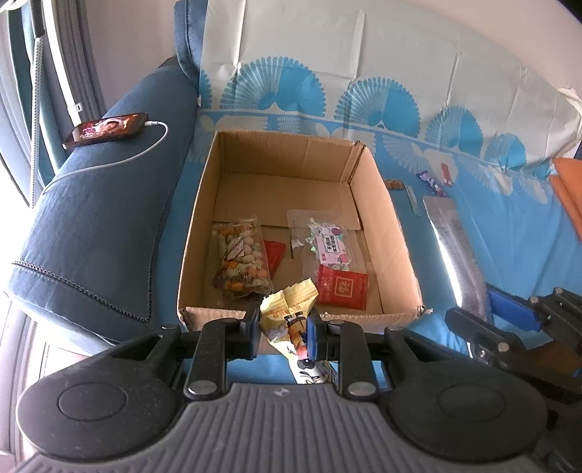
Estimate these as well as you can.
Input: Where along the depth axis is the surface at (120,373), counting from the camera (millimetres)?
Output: ~56 mm
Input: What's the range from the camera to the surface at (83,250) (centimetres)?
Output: ~25.8 cm
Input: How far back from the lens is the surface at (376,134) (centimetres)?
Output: ~68.4 cm
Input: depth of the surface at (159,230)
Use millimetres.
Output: ~431 mm
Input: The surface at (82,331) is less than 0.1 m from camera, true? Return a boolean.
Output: false
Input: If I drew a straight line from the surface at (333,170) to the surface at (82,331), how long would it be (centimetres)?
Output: ~50.6 cm
